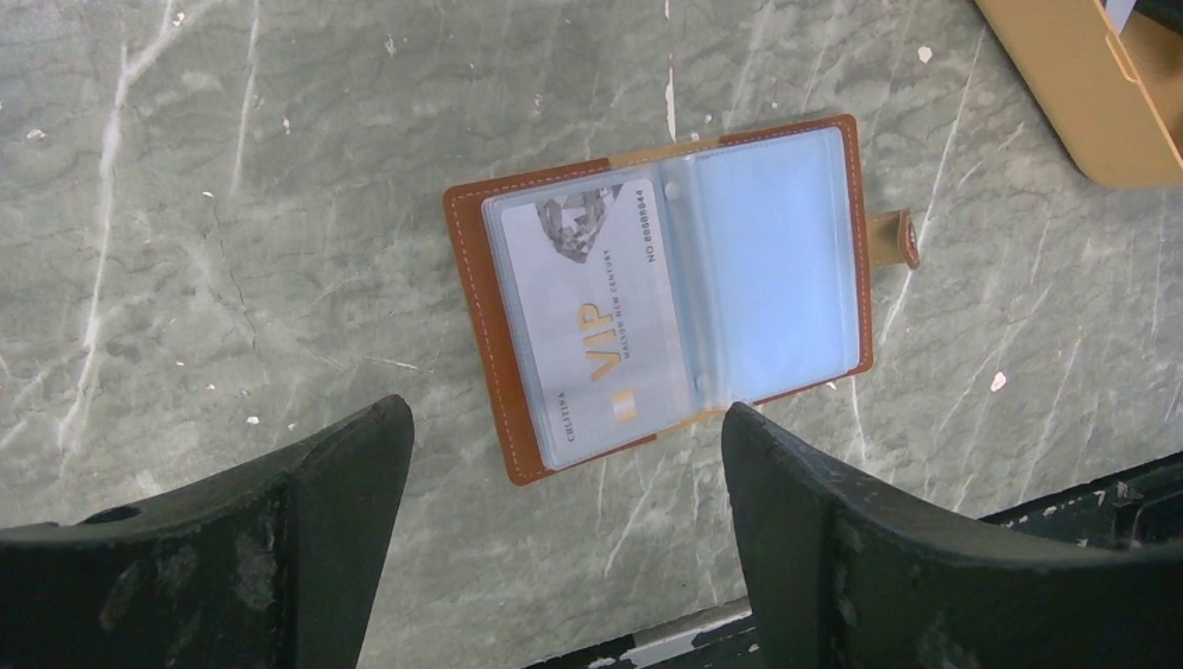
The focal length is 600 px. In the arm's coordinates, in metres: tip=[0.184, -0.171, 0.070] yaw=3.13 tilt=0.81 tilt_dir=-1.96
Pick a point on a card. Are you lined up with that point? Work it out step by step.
Card: pixel (585, 243)
Going straight down, the gripper lands at: (512, 367)
Offset right in the picture ≈ 0.024 m
Offset up in the picture ≈ 0.040 m
Picture right, in the arm's axes = (cos(yaw), sin(yaw)) = (cos(3.13), sin(3.13)) = (-1.000, 0.012)
Picture up, in the arm's axes = (-sin(yaw), cos(yaw)) = (-0.012, -1.000)
Move = offset right · picture right + offset up · picture up = 0.024 · (-1.000, 0.012) + 0.040 · (-0.012, -1.000) = (-0.024, -0.040) m
New position = tip + move = (0.184, -0.171) + (-0.024, -0.040) = (0.160, -0.211) m
Distance to move = √((-0.024)² + (-0.040)²) = 0.047 m
Lined up (within 0.02 m)? 0.047 ≥ 0.02, so no
